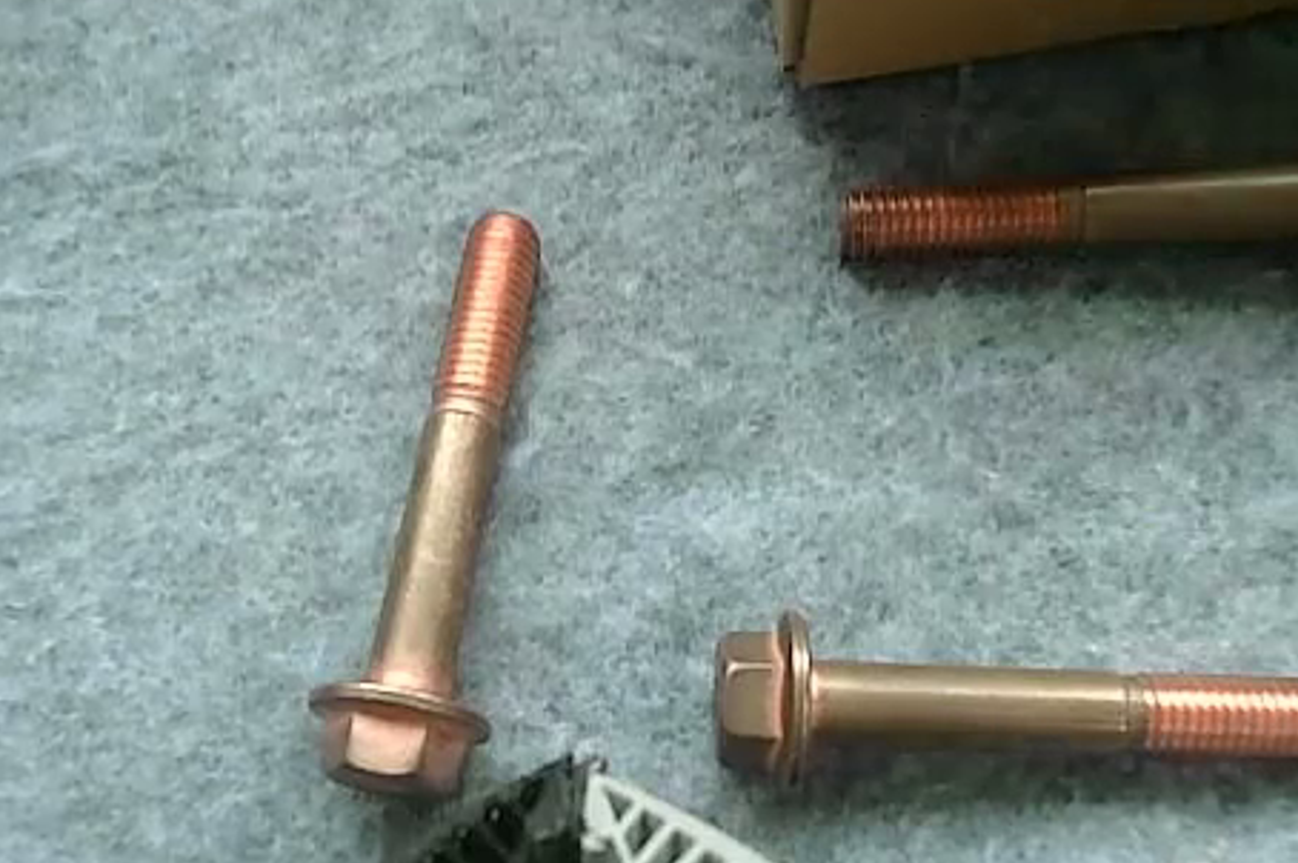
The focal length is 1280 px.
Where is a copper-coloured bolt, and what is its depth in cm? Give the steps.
Position in the image: (787, 704)
Endpoints: (715, 700), (1281, 677)
Span in pixels = sqrt((1281 - 715)^2 + (700 - 677)^2) = 566 px
Real span: about 6.5 cm
Depth = focal length * real span / span in pixels = 1280 * 6.5 / 566 = 14.7 cm
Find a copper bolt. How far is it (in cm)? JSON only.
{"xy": [401, 732], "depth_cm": 14.0}
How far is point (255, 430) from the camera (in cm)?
16.6
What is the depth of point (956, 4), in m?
0.164
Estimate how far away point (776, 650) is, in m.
0.142
